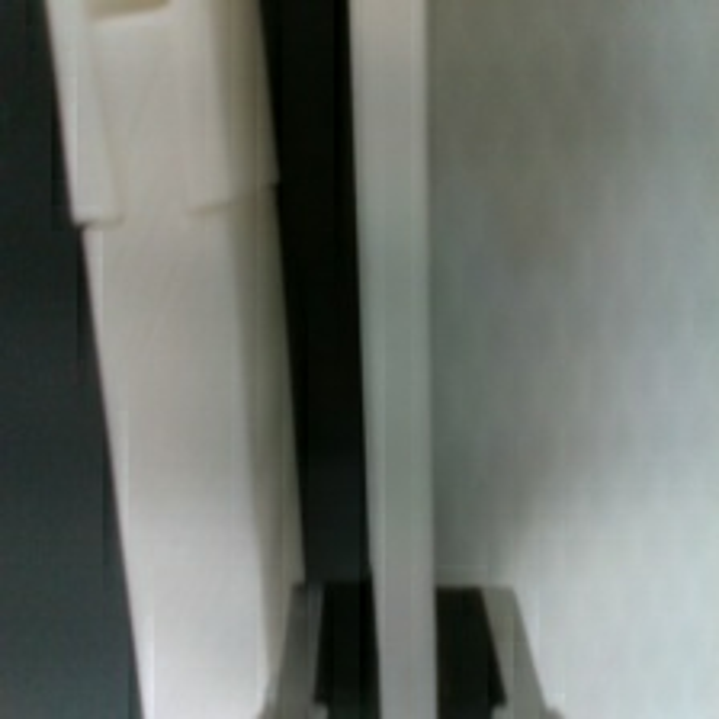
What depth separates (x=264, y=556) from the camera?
7.9 cm

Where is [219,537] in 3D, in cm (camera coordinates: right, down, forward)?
(-2.3, 1.6, 7.9)

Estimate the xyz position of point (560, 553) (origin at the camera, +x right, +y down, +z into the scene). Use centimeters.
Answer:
(3.8, 2.2, 9.9)

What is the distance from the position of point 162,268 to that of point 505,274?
0.194 ft

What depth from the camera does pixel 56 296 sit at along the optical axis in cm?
9.9

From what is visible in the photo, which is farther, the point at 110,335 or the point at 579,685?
the point at 579,685

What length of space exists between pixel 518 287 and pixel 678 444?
0.117ft

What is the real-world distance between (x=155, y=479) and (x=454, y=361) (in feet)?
0.169

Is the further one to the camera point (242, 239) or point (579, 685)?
point (579, 685)

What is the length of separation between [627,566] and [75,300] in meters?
0.112

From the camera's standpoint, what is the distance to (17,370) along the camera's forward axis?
0.336ft

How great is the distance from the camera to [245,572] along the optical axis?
8.0 centimetres

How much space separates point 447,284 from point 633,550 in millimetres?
49

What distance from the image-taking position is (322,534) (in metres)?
0.103

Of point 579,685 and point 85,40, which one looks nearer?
point 85,40

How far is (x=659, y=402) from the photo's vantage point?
9.6 centimetres

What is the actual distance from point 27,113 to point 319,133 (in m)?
0.054

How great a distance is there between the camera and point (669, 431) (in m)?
0.097

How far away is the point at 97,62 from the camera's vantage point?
0.068 meters

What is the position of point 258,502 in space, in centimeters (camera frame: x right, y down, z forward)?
(-1.6, 1.3, 7.8)

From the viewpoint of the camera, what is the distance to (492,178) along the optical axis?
0.092m
